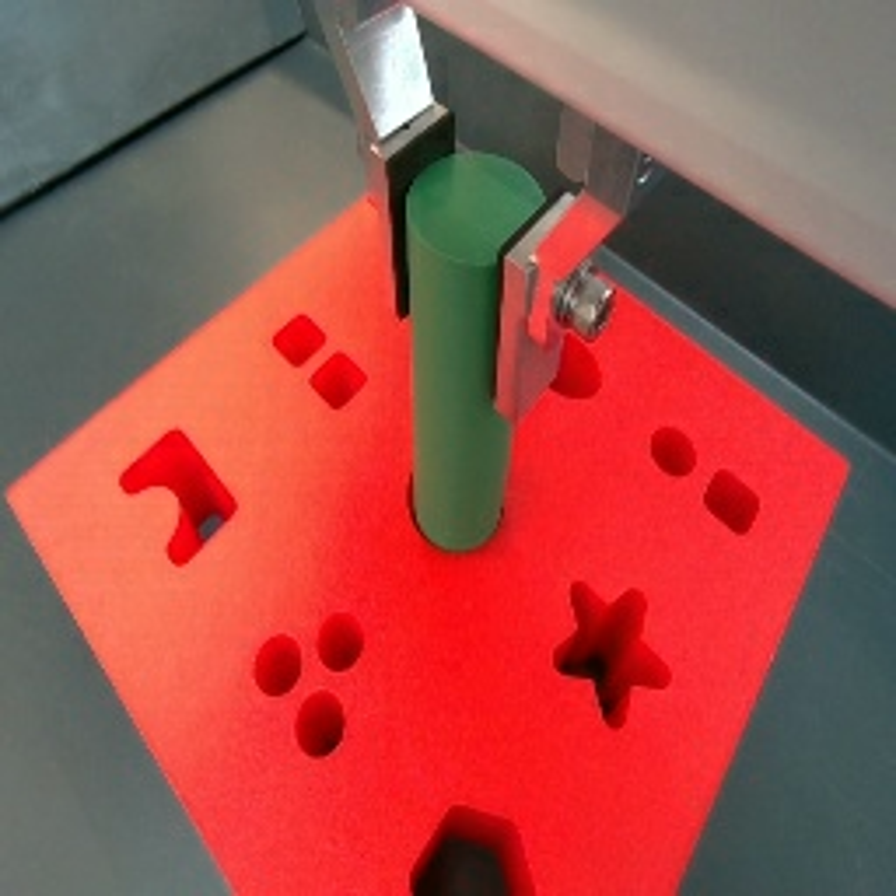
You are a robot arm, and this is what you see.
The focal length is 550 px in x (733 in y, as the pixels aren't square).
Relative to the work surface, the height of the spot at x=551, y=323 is 14.0 centimetres.
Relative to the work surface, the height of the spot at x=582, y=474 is 5.0 centimetres.
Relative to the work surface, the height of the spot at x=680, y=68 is 18.8 centimetres.
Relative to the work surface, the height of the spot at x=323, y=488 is 5.0 centimetres.
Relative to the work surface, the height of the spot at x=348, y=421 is 4.9 centimetres.
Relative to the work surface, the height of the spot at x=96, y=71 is 2.6 centimetres.
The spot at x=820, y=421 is 0.0 centimetres above the work surface.
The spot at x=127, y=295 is 0.0 centimetres above the work surface.
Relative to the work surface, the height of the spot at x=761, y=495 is 5.0 centimetres.
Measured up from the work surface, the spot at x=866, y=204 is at 18.6 centimetres.
